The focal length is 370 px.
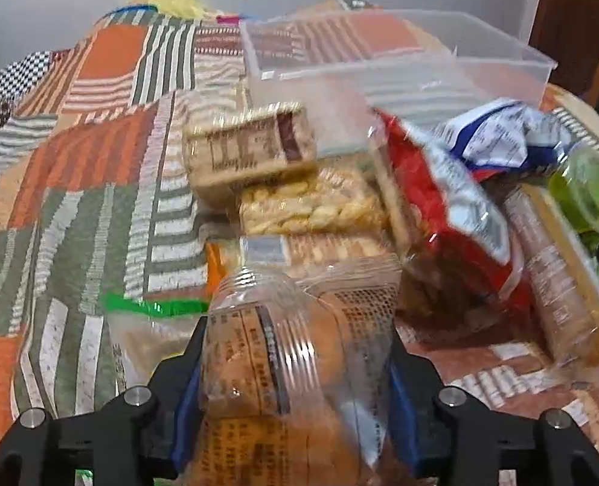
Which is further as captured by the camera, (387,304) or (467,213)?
(467,213)

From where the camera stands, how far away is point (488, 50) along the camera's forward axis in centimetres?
30.7

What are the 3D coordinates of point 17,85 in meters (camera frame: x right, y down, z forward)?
(-0.762, -0.416, 0.715)

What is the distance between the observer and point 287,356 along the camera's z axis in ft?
0.29

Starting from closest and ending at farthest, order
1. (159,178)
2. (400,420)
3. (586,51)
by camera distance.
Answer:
(400,420), (159,178), (586,51)

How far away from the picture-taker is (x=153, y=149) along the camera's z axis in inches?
12.17

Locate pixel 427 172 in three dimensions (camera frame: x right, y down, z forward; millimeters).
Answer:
(56, -31, 152)

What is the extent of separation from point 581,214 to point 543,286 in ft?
0.21

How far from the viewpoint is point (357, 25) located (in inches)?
12.88

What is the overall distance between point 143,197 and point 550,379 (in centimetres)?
28.6

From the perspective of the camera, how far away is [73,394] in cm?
14.6

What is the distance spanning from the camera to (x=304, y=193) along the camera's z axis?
19.6 centimetres

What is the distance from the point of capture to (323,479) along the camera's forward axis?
0.08 meters

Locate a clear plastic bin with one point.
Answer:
[418,53]

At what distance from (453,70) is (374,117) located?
0.07 m

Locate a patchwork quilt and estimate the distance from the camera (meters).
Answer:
[13, 204], 0.291 meters

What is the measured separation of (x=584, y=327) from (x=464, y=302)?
0.204 feet

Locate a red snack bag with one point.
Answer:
(448, 210)

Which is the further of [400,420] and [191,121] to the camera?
[191,121]

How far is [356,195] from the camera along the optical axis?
0.19 m
